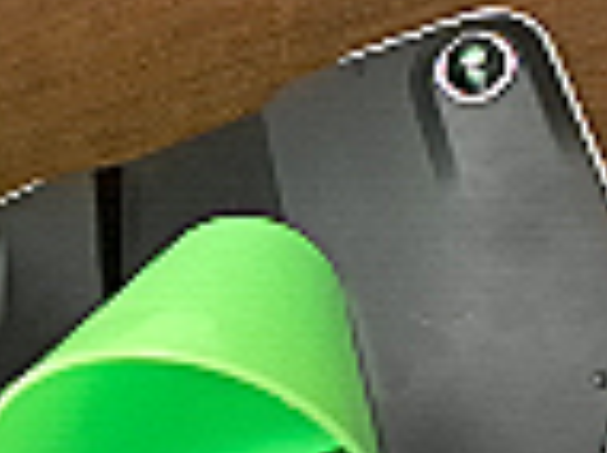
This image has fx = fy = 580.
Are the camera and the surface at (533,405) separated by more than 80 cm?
no
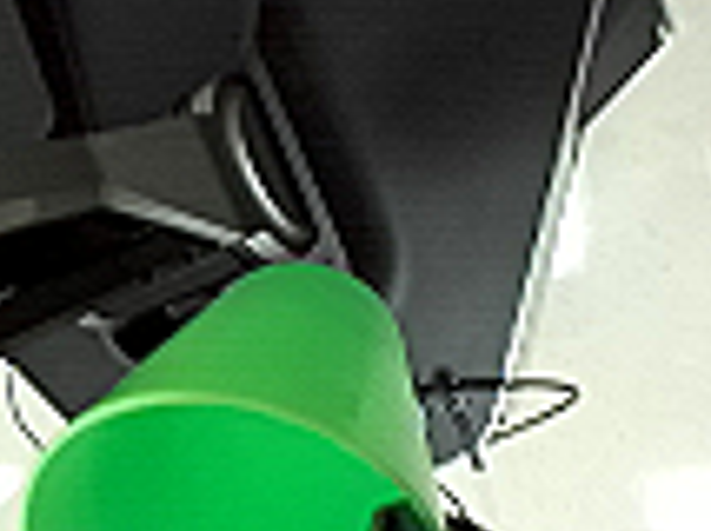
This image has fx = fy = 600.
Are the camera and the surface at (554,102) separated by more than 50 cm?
no
